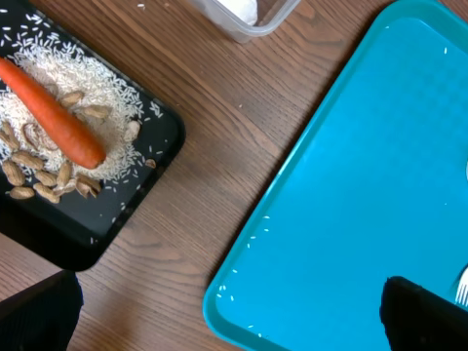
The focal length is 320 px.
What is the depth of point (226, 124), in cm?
32.2
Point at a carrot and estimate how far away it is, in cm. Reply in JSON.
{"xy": [80, 146], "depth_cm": 27.9}
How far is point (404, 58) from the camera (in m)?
0.32
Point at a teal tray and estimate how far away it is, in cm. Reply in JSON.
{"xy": [370, 214], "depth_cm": 35.3}
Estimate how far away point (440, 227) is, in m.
0.36
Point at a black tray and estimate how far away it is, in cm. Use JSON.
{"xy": [67, 230], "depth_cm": 32.9}
